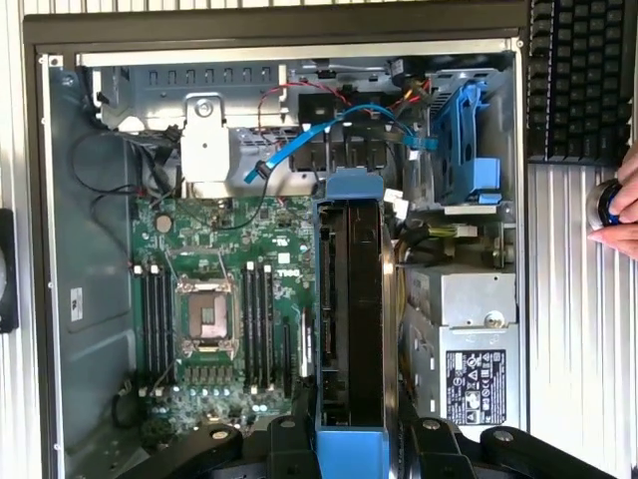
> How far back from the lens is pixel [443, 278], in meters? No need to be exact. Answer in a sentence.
Pixel [443, 278] sits 0.33 m from the camera.
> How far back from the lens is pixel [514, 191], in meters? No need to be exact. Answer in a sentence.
Pixel [514, 191] sits 0.33 m from the camera.
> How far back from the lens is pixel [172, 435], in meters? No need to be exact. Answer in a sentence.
Pixel [172, 435] sits 0.48 m from the camera.
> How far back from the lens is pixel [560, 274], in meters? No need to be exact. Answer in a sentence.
Pixel [560, 274] sits 0.49 m from the camera.
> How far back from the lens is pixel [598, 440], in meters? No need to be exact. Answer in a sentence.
Pixel [598, 440] sits 0.50 m from the camera.
